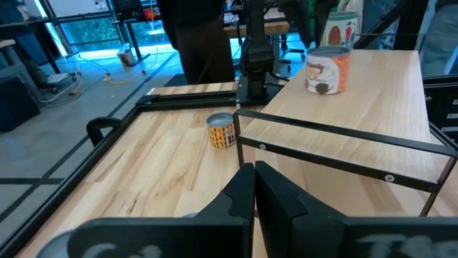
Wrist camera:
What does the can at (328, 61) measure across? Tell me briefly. Close to 60 mm.
